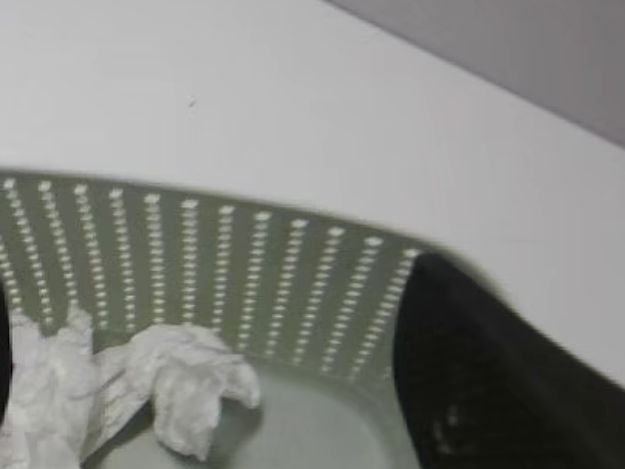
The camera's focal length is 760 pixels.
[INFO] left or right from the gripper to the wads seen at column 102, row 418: left
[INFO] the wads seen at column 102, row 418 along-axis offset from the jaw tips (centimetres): 10.2
